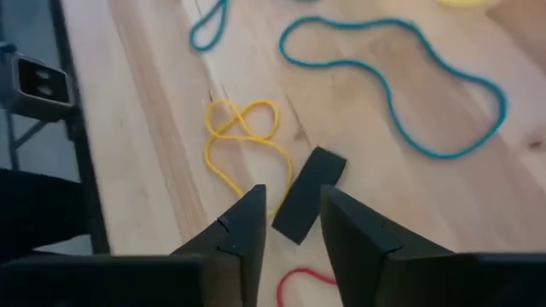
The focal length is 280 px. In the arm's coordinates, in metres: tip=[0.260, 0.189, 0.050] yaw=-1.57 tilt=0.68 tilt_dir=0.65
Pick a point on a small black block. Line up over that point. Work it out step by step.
Small black block: at (308, 194)
Where the gripper would land: (335, 198)
Offset right in the image ≈ -0.011 m
Offset up in the image ≈ 0.002 m
Image right, in the arm's axes = (cos(yaw), sin(yaw)) = (cos(-1.57), sin(-1.57)) = (0.001, -1.000)
Image up, in the arm's axes = (-sin(yaw), cos(yaw)) = (1.000, 0.001)
Move = offset right × image right + offset up × image up = -0.011 × (0.001, -1.000) + 0.002 × (1.000, 0.001) = (0.002, 0.011) m
New position = tip + move = (0.260, 0.189) + (0.002, 0.011) = (0.262, 0.200) m
Distance to move = √(0.002² + 0.011²) = 0.011 m
Already lined up (within 0.02 m)? 0.011 < 0.02, so yes
